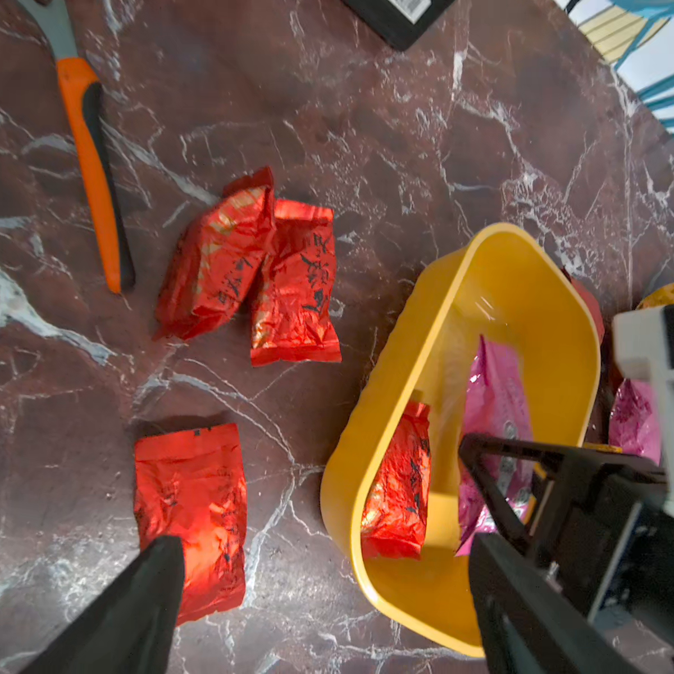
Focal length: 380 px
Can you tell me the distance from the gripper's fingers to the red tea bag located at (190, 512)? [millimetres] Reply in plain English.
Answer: 127 millimeters, roughly.
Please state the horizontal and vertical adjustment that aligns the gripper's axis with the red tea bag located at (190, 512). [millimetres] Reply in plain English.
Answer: Move the gripper 70 millimeters to the left and 76 millimeters down.
